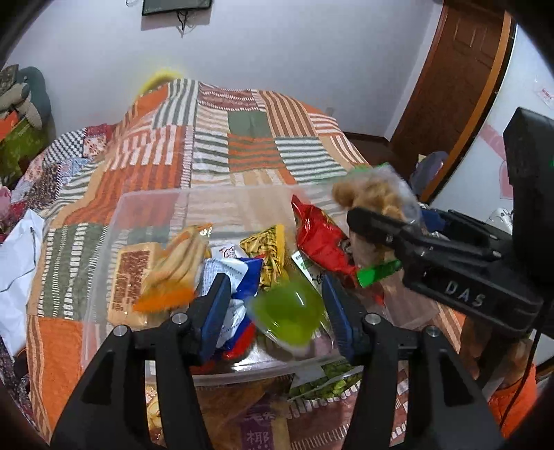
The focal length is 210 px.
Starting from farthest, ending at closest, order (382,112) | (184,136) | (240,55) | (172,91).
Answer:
1. (382,112)
2. (240,55)
3. (172,91)
4. (184,136)

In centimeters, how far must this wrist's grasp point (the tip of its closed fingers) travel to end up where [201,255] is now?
6.0

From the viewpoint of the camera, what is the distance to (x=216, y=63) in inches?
39.80

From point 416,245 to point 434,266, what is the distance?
0.079ft

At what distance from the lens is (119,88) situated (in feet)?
2.739

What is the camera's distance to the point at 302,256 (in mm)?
190

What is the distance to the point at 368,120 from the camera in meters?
1.778

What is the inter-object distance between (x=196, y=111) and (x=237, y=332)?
48.1 cm

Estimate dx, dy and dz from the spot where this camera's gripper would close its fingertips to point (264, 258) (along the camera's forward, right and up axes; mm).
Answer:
(40, -11, 7)

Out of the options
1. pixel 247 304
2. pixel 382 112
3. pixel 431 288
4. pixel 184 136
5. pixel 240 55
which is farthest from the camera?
pixel 382 112

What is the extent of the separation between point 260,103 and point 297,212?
1.597ft

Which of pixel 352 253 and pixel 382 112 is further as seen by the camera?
pixel 382 112

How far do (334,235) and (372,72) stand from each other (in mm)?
1893

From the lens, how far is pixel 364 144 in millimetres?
1896

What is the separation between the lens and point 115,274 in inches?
5.04

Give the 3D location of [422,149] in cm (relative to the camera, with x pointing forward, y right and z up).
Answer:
(158.9, 137.0, 70.0)

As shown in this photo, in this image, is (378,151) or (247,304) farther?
(378,151)

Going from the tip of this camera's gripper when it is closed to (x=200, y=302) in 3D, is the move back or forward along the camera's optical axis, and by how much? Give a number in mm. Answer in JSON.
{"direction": "back", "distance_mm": 43}

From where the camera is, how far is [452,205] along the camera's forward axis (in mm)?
937

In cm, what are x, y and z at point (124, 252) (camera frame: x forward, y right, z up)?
(14.2, -12.8, -2.4)

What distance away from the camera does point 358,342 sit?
64 millimetres

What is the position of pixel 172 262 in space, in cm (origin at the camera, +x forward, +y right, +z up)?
(13.1, -7.2, -2.6)

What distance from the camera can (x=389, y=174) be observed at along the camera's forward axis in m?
0.142

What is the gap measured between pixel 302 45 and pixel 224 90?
1002 millimetres

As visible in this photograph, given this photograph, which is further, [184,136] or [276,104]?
[276,104]

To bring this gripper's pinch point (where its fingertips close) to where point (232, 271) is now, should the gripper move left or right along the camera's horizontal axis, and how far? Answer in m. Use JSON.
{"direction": "left", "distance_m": 0.033}

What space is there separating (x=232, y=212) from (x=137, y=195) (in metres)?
0.095
